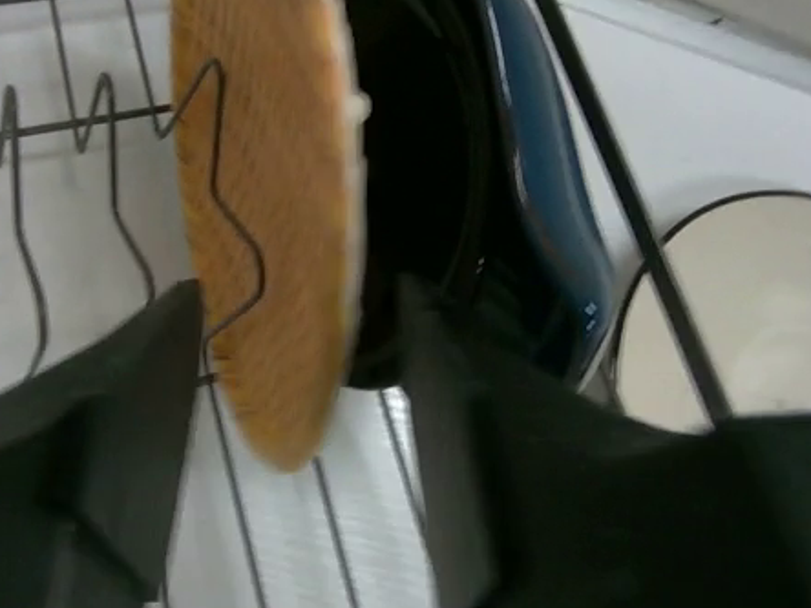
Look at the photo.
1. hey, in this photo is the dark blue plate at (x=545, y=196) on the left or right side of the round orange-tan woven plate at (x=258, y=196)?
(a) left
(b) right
(b) right
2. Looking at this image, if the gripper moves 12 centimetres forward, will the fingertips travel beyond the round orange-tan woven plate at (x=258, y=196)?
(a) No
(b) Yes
(b) Yes
